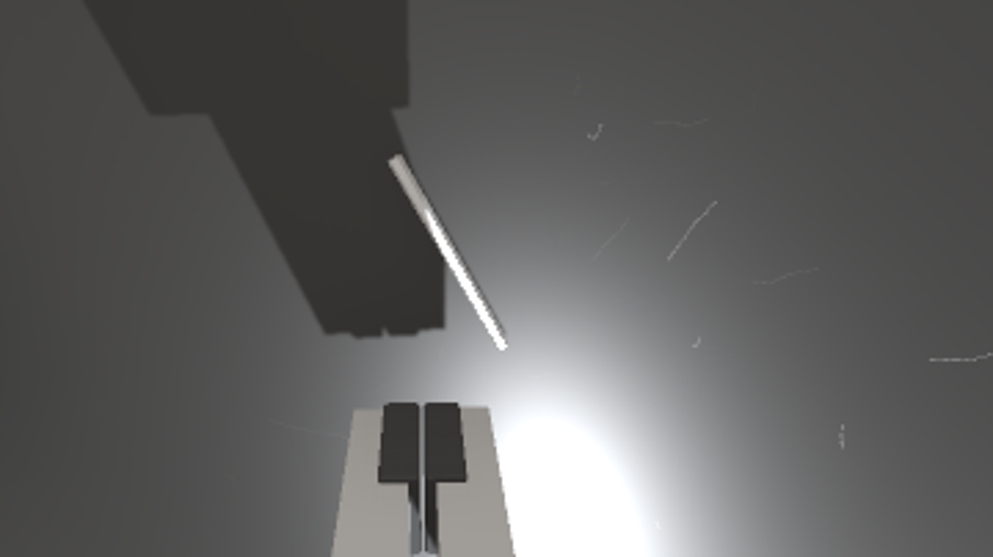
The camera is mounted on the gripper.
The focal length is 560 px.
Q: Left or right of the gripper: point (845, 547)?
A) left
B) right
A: B) right
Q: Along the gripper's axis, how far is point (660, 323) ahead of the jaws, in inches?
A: 0.9 inches
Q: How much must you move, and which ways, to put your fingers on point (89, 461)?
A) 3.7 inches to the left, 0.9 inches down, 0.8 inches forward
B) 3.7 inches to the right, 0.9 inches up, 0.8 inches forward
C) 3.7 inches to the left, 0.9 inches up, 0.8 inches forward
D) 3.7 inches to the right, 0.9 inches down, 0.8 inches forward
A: A) 3.7 inches to the left, 0.9 inches down, 0.8 inches forward
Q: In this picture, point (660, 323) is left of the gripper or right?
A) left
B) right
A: B) right
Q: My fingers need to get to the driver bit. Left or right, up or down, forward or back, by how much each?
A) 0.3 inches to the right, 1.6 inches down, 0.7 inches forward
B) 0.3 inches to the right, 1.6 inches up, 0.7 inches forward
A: B) 0.3 inches to the right, 1.6 inches up, 0.7 inches forward
